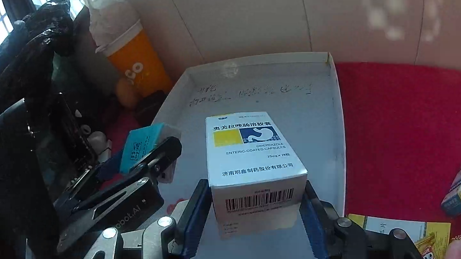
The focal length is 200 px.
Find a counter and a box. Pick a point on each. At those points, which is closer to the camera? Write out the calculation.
Counter: at (416, 120), depth ≈ 19.3 cm
Box: at (256, 165), depth ≈ 10.4 cm
Comparison: 10.4 < 19.3
Closer to the camera: box
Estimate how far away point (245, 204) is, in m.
0.10
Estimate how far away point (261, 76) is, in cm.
31.3
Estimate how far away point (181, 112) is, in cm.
32.3
